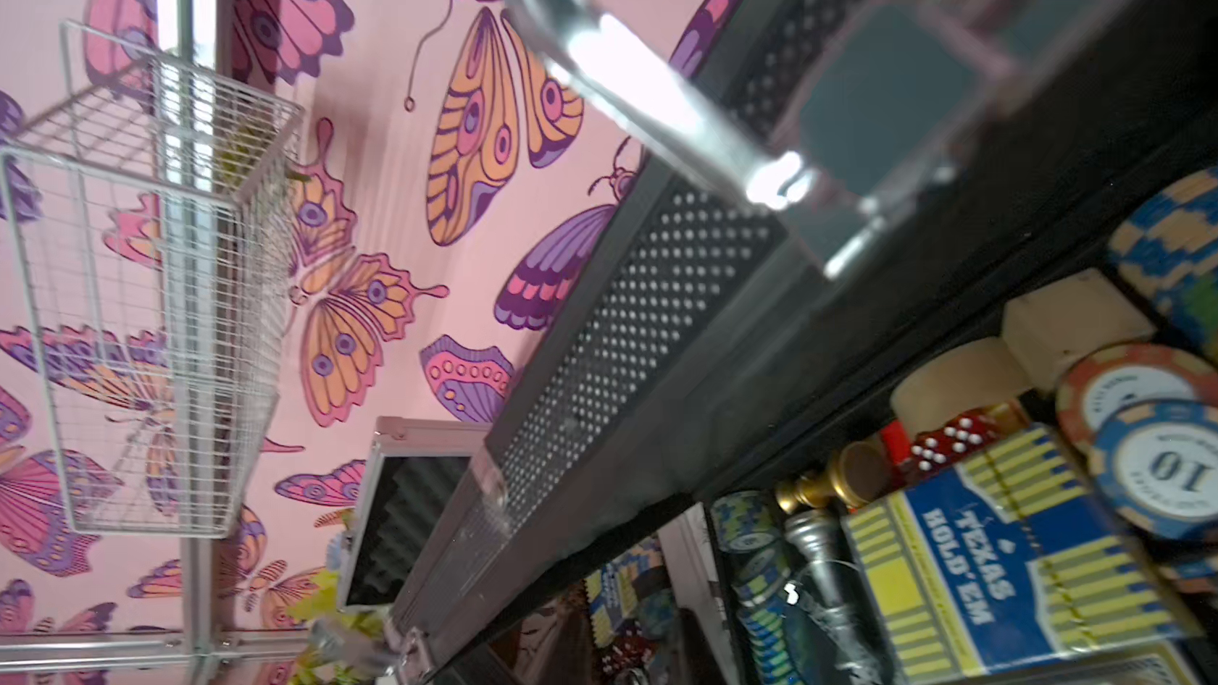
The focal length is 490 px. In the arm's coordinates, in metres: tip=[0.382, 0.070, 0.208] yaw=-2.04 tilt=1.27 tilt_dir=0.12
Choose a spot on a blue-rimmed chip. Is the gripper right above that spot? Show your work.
Blue-rimmed chip: pixel (1190, 471)
Going straight down, the gripper lands at: (1040, 634)
Gap right in the picture ≈ 0.052 m
Gap up in the picture ≈ 0.039 m
Picture right, in the arm's axes = (cos(yaw), sin(yaw)) = (cos(-2.04), sin(-2.04)) = (-0.452, -0.892)
Picture up, in the arm's axes = (-sin(yaw), cos(yaw)) = (0.892, -0.452)
Move = gap right × picture right + gap up × picture up = 0.052 × (-0.452, -0.892) + 0.039 × (0.892, -0.452) = (0.011, -0.064) m
Target = tip + move = (0.382, 0.070) + (0.011, -0.064) = (0.393, 0.006) m
Length of the move = √(0.011² + (-0.064)²) = 0.065 m
Lined up (within 0.02 m)? 0.065 ≥ 0.02, so no
